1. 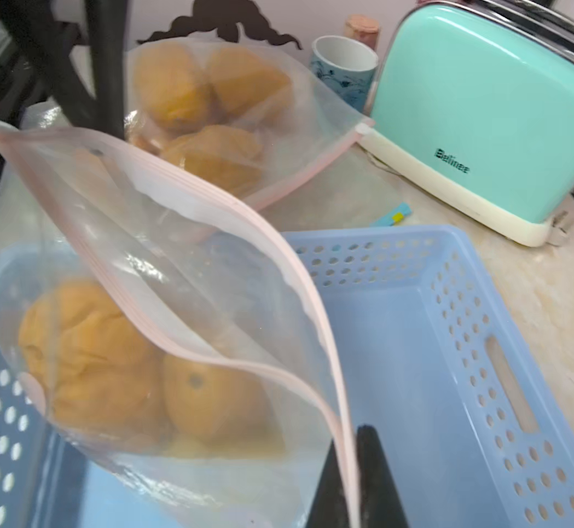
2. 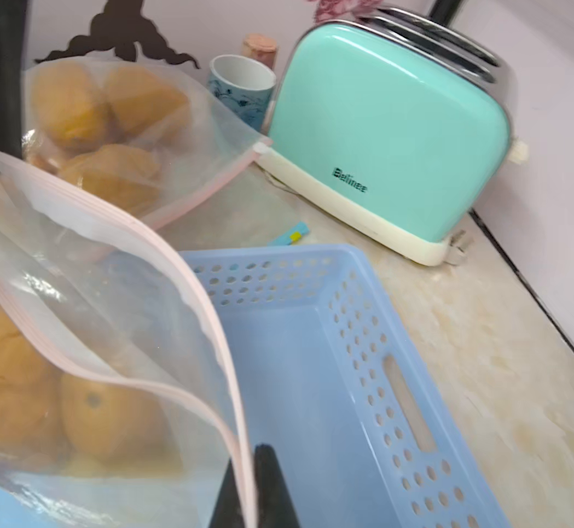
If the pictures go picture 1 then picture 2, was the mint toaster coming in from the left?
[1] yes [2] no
[2] no
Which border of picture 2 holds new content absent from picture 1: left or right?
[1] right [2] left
[1] right
